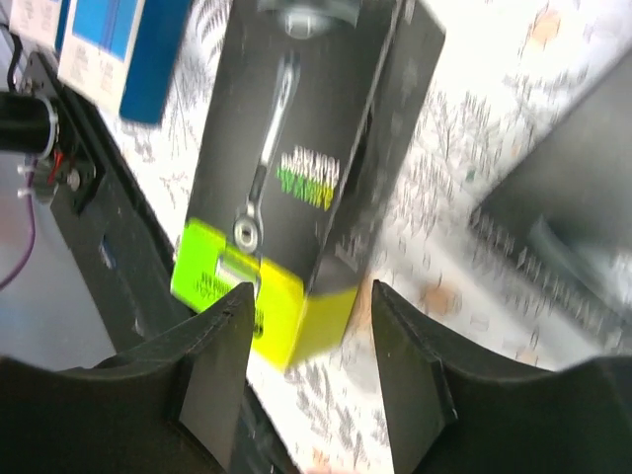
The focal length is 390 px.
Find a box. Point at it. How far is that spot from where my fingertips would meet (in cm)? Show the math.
Where the fingertips would meet: at (312, 291), depth ≈ 14.9 cm
Box: at (310, 122), depth ≈ 17.5 cm
Ahead = object depth − fingertip depth = 17.5 − 14.9 = 2.6 cm
Right of the fingertips ≈ -0.1 cm
Down from the fingertips ≈ -7.3 cm
Distance = √(ahead² + right² + down²) = √(2.6² + (-0.1)² + (-7.3)²) = 7.7 cm
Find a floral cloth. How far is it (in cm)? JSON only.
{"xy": [518, 59], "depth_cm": 17.4}
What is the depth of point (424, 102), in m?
0.197
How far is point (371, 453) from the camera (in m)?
0.229
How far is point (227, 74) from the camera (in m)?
0.202
